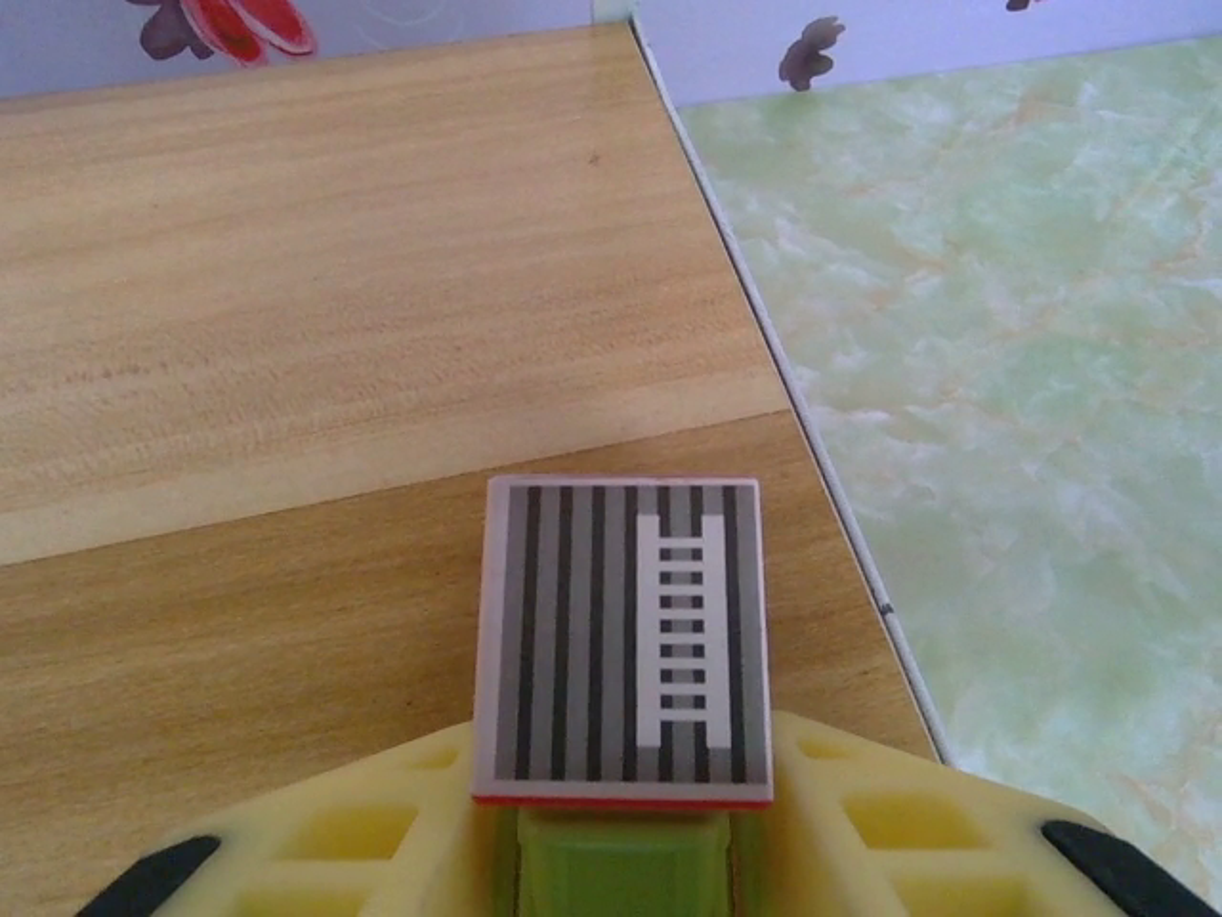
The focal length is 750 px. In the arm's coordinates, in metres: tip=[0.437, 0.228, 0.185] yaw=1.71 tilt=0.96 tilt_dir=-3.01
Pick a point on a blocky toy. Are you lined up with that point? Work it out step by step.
Blocky toy: at (629, 633)
Spot straight below the gripper: (630, 751)
Offset right in the image ~ 0.000 m
Offset up in the image ~ 0.005 m
Image right, in the arm's axes = (cos(yaw), sin(yaw)) = (cos(1.71), sin(1.71)) = (-0.139, 0.990)
Image up, in the arm's axes = (-sin(yaw), cos(yaw)) = (-0.990, -0.139)
Move = offset right * image right + offset up * image up = 0.000 * (-0.139, 0.990) + 0.005 * (-0.990, -0.139) = (-0.005, -0.001) m
Target = tip + move = (0.437, 0.228) + (-0.005, -0.001) = (0.432, 0.227) m
Length of the move = sqrt((-0.005)**2 + (-0.001)**2) = 0.005 m
Lined up (within 0.02 m)? 0.005 < 0.02, so yes
